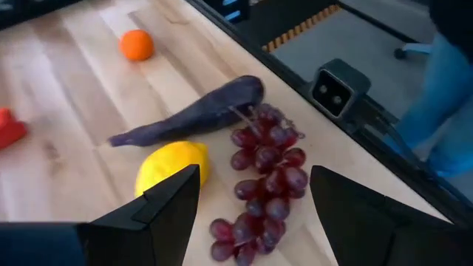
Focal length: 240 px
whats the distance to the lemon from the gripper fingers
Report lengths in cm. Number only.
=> 11.0
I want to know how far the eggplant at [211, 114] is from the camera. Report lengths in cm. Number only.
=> 24.1
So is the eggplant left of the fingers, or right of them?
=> left
